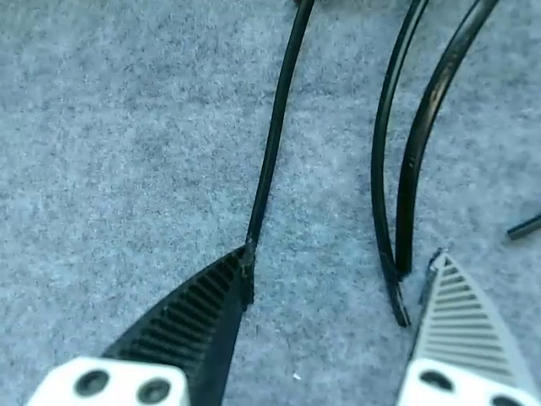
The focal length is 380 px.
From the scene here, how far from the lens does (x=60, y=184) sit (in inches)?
7.54

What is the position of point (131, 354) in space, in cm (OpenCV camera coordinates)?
(-2.9, 3.2, 8.2)

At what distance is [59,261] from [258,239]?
0.106m

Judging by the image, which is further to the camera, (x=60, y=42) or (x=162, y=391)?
(x=60, y=42)

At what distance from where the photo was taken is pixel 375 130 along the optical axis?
130 mm

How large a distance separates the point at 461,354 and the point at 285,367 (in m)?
0.078

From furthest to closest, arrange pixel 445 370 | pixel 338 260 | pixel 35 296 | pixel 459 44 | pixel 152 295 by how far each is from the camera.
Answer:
pixel 35 296 > pixel 152 295 > pixel 338 260 > pixel 459 44 > pixel 445 370

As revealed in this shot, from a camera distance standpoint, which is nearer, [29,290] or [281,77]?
[281,77]

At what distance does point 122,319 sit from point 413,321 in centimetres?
12.2

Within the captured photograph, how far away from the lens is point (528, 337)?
0.389ft

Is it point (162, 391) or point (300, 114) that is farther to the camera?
point (300, 114)

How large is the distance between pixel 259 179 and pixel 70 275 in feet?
0.351

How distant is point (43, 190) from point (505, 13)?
0.700 feet

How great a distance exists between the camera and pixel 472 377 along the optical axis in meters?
0.072

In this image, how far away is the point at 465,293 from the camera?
0.329 ft

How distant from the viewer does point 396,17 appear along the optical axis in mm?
139

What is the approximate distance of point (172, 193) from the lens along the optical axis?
0.549 ft

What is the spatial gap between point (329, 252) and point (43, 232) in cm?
14.6

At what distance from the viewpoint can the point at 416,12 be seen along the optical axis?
0.126 metres

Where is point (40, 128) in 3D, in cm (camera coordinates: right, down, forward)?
(-11.9, -3.8, 19.9)

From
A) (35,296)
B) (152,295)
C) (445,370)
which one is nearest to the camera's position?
(445,370)

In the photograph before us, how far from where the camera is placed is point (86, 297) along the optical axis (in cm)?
18.0

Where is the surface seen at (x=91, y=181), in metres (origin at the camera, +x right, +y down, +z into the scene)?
(-0.086, -0.010, 0.185)
